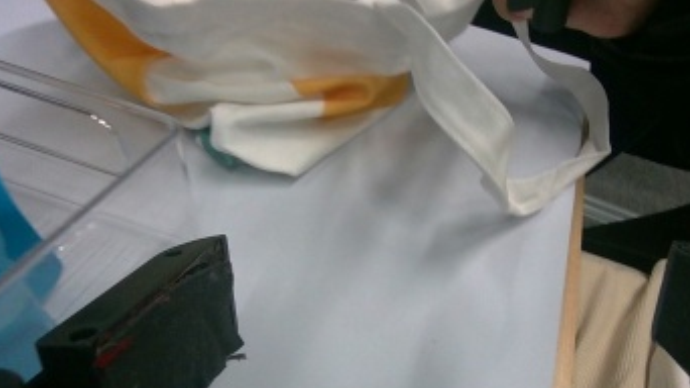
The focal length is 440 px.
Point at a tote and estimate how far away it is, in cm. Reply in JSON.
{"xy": [277, 73], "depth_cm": 24.4}
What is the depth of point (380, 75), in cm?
26.7
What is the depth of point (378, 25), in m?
0.233
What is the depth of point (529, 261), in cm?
25.4
